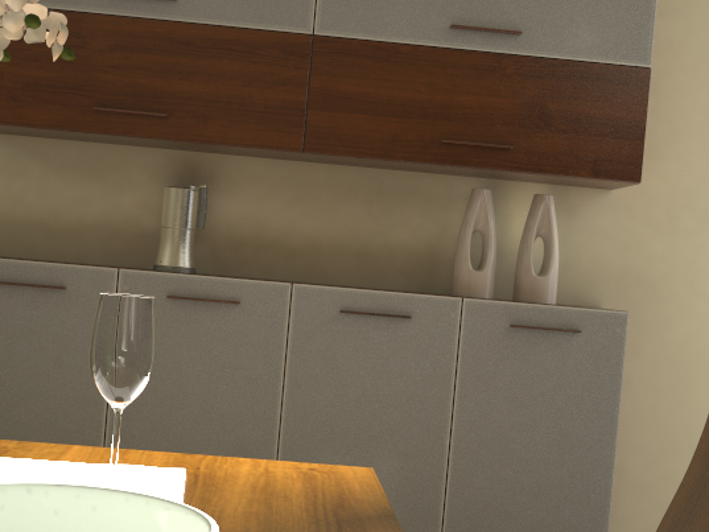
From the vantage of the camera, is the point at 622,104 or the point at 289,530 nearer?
the point at 289,530

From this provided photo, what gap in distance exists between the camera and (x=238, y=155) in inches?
167

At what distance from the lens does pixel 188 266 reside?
13.2 feet

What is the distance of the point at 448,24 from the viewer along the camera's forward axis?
3967mm

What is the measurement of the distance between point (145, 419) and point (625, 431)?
1770mm

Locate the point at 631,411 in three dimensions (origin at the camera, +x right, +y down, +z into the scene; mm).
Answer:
(1033, 542, 4363)

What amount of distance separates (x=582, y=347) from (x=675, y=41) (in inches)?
48.8

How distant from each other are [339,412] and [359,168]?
92 cm

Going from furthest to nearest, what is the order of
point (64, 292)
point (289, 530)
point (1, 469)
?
point (64, 292), point (1, 469), point (289, 530)

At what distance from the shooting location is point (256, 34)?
12.9ft

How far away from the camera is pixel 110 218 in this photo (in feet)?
13.9

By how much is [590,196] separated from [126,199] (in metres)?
1.70

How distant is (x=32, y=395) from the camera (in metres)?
3.87

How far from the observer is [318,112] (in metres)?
3.94

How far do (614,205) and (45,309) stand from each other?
2079mm

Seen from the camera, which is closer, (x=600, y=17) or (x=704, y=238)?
(x=600, y=17)

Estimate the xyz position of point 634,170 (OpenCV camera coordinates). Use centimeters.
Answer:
(95, -32, 401)

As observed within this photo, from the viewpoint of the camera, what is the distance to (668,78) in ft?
14.3

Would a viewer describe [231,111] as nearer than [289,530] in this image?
No

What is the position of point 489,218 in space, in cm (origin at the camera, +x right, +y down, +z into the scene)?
(47, -17, 411)

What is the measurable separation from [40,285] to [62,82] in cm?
68

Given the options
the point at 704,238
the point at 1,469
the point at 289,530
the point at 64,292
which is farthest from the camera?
the point at 704,238

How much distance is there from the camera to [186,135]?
12.8 ft
